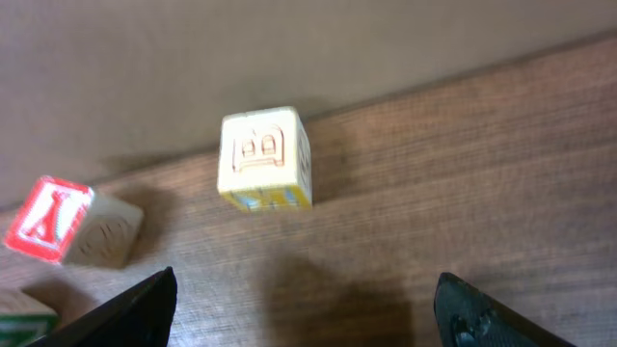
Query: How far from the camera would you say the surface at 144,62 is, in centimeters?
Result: 10.7
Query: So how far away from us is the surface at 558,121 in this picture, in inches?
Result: 5.1
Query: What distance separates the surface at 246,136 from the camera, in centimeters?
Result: 12.1
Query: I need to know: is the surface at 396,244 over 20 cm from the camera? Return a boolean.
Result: False
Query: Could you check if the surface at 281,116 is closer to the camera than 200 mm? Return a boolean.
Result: True
